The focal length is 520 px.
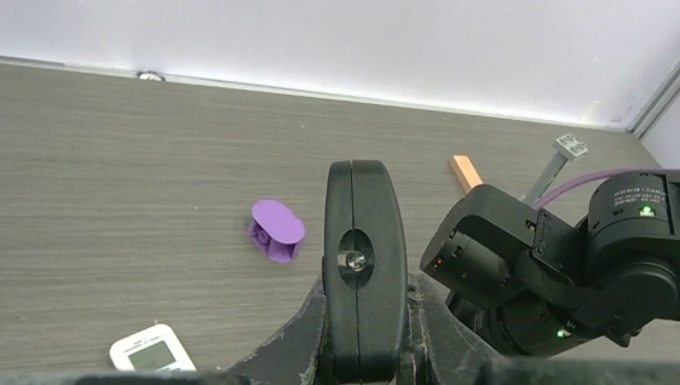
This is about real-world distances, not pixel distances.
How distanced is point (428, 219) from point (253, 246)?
0.224 meters

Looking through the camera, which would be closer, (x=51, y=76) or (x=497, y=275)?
(x=497, y=275)

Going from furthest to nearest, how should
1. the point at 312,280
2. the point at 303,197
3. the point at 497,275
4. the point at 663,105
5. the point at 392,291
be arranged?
the point at 663,105 → the point at 303,197 → the point at 312,280 → the point at 497,275 → the point at 392,291

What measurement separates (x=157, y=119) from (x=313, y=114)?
205 millimetres

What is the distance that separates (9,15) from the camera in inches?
25.91

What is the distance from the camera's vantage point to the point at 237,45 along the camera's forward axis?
2.419 feet

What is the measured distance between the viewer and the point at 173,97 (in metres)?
0.695

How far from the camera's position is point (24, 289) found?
45.7 cm

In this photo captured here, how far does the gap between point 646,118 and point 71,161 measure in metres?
0.984

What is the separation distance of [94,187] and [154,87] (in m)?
0.191

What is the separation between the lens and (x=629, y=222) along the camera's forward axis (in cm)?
25.9

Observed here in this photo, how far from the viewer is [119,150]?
0.602 metres

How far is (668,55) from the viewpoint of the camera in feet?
2.960

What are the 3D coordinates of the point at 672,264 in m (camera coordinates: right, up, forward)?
(0.168, -0.036, 0.247)

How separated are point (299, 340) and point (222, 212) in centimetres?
49.3

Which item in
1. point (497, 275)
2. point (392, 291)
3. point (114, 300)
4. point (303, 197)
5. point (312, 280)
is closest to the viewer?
point (392, 291)

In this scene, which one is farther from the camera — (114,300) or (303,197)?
(303,197)

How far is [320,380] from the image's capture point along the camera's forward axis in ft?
0.256

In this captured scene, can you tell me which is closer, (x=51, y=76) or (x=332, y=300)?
(x=332, y=300)

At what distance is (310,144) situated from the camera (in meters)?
0.696

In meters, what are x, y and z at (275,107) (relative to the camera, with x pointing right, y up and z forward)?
(-0.087, 0.116, 0.734)

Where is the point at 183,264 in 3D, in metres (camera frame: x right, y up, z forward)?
(-0.149, -0.070, 0.513)

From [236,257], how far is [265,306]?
0.064m
